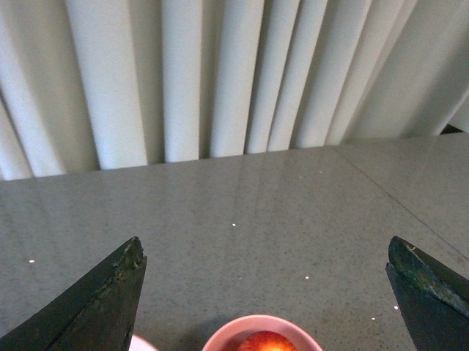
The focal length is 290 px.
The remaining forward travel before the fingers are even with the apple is 0.086 m.
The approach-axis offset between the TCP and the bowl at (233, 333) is 0.101 m.
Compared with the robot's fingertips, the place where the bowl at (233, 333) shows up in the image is lower.
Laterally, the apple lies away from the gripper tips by 0.021 m right.
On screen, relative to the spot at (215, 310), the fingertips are higher.
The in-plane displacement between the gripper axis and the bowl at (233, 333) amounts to 0.010 m left and 0.214 m down.
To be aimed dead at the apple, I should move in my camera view down.
